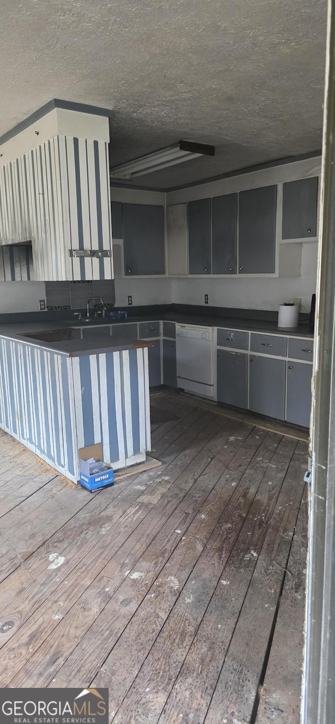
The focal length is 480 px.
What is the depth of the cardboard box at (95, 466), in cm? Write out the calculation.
Edge pixels: (96, 443), (96, 491)
Real span ≈ 32.9 cm
Span in the image = 491 − 443 = 48 px
Distance = focal length × real span / span in the image = 480 × 32.9 / 48 = 329.0 cm
